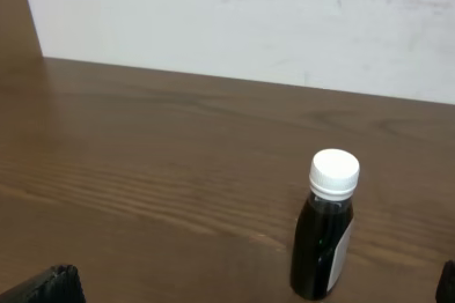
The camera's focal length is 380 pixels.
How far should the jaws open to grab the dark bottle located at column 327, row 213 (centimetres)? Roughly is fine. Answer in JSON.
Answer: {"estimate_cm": 3}
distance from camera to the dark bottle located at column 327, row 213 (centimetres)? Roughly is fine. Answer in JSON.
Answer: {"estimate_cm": 24}
